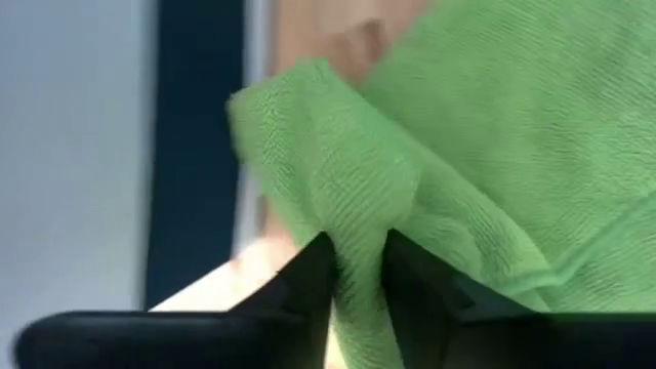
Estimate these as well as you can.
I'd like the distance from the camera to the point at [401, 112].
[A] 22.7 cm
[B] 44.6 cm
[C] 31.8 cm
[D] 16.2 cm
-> D
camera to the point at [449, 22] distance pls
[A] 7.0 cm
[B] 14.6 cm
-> B
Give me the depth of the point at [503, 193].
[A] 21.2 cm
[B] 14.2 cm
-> B
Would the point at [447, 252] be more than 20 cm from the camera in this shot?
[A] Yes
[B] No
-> B
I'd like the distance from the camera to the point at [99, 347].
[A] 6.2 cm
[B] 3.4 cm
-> B
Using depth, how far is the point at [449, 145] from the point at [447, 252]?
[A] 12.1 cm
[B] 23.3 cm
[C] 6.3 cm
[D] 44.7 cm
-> C
